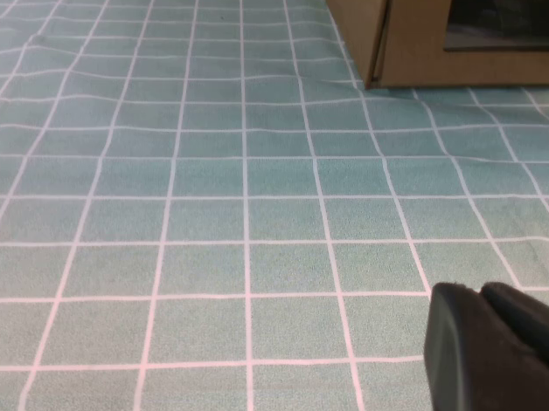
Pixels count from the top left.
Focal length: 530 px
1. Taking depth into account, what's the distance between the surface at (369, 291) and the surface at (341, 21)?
It's about 33.1 centimeters.
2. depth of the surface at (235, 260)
About 29.0 centimeters from the camera.
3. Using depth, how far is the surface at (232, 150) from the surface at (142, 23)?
It's about 23.5 centimeters.
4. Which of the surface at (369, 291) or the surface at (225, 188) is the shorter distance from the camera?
Pretty sure it's the surface at (369, 291).
